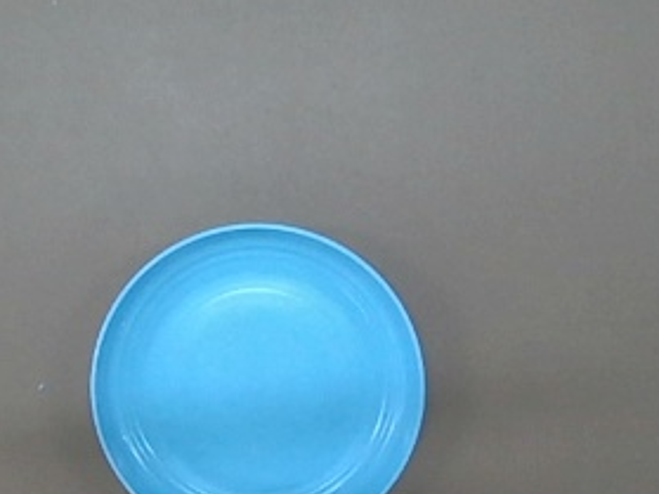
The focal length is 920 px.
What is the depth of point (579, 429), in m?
0.57
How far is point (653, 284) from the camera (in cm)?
55.3
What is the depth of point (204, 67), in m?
0.54
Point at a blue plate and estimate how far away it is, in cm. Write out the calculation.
Position in the image: (258, 365)
Edge pixels: (90, 387), (423, 387)
Apparent size = 423 - 90 = 333 px
True size ≈ 19.7 cm
Distance = focal length · true size / apparent size = 920 · 19.7 / 333 = 54.4 cm
